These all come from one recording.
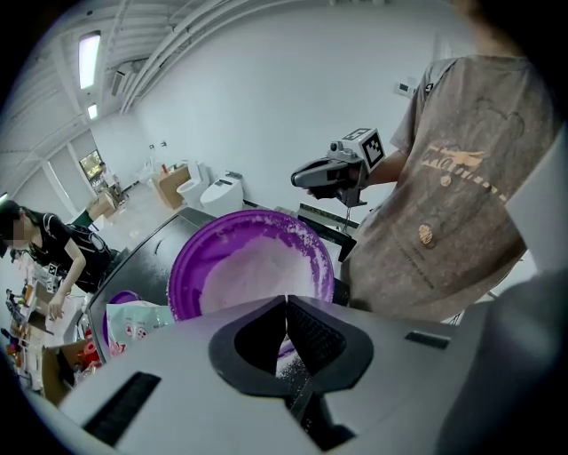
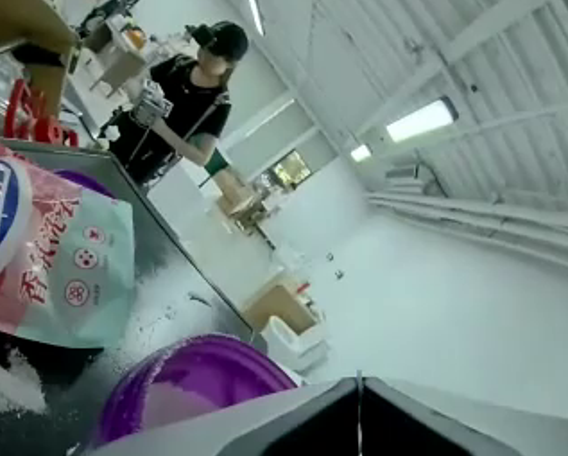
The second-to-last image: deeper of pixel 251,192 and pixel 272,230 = pixel 251,192
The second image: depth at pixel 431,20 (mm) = 1512
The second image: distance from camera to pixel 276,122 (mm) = 4866
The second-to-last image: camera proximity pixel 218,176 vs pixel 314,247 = pixel 314,247
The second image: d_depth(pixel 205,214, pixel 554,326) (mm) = 3193
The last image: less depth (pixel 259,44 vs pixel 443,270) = pixel 443,270
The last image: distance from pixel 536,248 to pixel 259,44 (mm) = 5307
